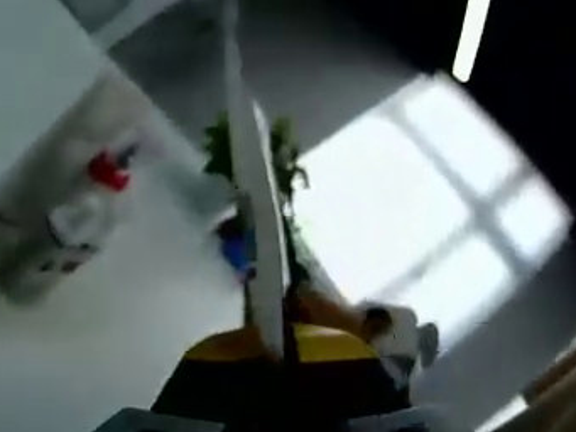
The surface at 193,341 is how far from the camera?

Roughly 0.50m.

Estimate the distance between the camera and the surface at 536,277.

Around 2.09m.

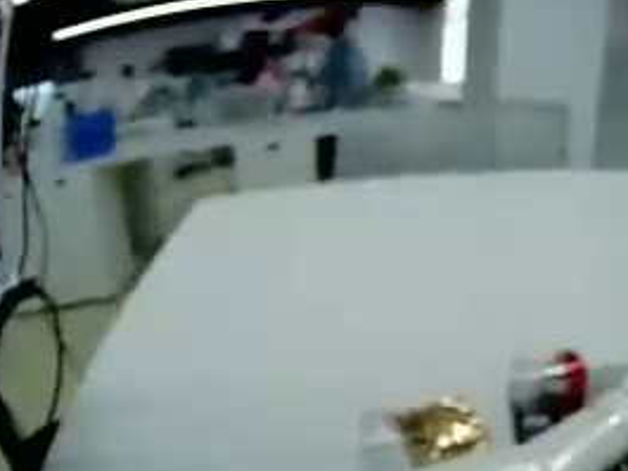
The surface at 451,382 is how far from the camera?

Roughly 0.39m.

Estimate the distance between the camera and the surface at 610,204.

Around 0.86m.

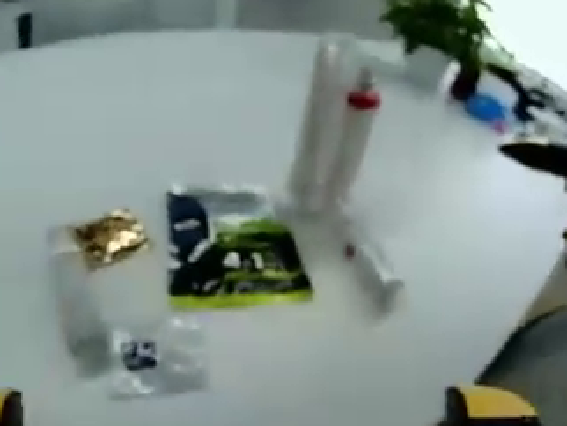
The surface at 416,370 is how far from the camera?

Roughly 0.26m.

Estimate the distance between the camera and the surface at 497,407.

Around 0.09m.

